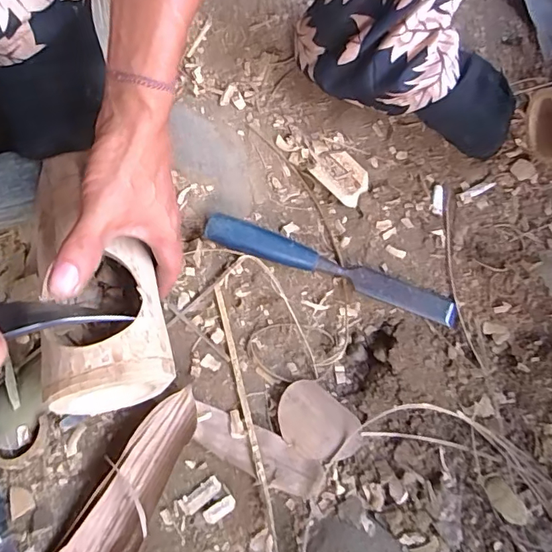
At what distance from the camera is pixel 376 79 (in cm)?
42.3

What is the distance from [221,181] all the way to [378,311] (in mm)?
183

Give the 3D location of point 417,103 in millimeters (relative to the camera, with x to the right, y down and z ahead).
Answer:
(132, -162, 442)

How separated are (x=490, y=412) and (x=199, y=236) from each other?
0.912 ft

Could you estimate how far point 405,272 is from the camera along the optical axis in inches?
17.14

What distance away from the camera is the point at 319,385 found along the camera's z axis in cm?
40.0

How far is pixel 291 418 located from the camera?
0.376m

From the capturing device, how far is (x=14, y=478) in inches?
13.68

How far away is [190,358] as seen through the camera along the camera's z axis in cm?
39.1

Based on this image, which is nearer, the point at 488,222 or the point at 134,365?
the point at 134,365

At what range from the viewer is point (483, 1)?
21.37 inches

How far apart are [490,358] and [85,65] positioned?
0.400 metres

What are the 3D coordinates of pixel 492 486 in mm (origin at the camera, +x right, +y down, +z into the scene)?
(154, 148, 370)

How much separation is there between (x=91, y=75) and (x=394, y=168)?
28.8cm

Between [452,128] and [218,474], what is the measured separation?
0.364 meters

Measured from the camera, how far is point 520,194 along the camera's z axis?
18.16 inches

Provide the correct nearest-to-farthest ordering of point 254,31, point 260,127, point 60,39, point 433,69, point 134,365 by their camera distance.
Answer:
1. point 134,365
2. point 60,39
3. point 433,69
4. point 260,127
5. point 254,31

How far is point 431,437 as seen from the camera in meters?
0.385

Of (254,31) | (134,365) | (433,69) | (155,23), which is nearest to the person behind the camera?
(155,23)

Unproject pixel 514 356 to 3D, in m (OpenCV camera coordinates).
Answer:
(0.196, 0.064, 0.415)

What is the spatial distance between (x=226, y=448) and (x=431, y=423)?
157mm
